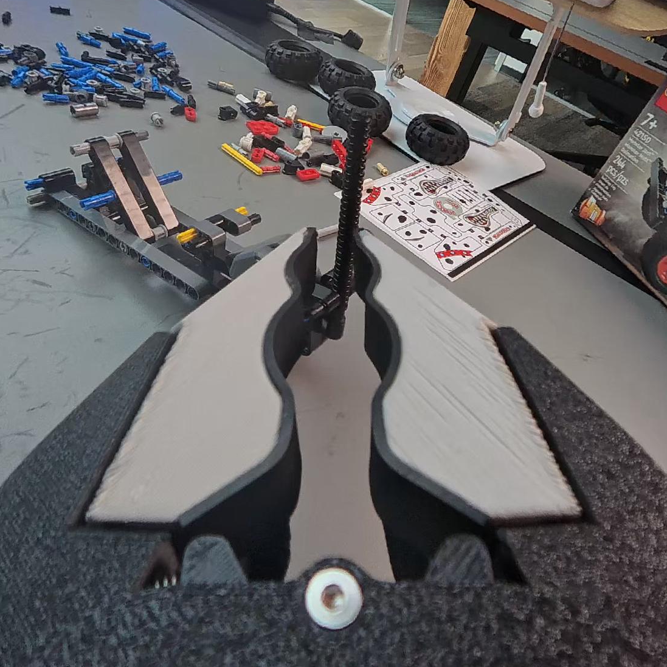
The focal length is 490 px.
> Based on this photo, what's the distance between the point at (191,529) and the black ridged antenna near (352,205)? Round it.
That's roughly 12 centimetres.
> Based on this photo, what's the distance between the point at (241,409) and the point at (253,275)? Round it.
That's roughly 4 centimetres.
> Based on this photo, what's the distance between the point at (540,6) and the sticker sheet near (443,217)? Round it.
That's roughly 170 centimetres.
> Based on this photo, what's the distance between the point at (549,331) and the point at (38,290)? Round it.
That's roughly 28 centimetres.
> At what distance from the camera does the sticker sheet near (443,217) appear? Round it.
Roughly 36 centimetres from the viewpoint.
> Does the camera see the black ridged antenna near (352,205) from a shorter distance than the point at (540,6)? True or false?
True.
